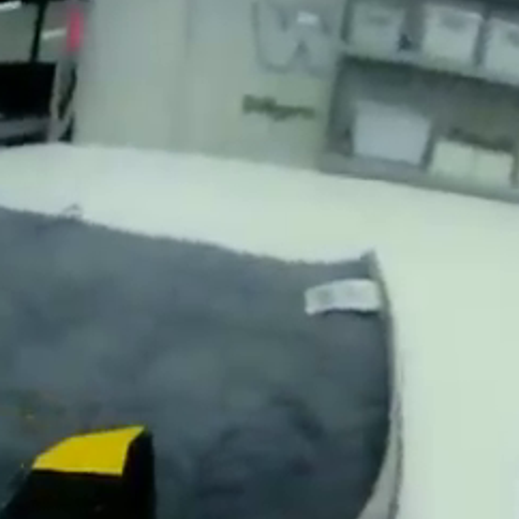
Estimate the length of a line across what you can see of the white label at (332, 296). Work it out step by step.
Actual span ≈ 5.4 cm
Endpoints: (305, 298), (380, 295)
Span in the image = √((380 − 305)² + (298 − 295)²) = 75 px
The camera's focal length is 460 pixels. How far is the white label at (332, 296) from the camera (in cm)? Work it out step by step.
Distance from the camera = focal length × actual span ÷ span in the image = 460 × 5.4 ÷ 75 = 33.1 cm
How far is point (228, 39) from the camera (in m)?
2.87
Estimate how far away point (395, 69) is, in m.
2.85
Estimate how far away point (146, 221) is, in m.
0.48
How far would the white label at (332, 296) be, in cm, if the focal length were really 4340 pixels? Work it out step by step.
Distance from the camera = focal length × actual span ÷ span in the image = 4340 × 5.4 ÷ 75 = 312.5 cm
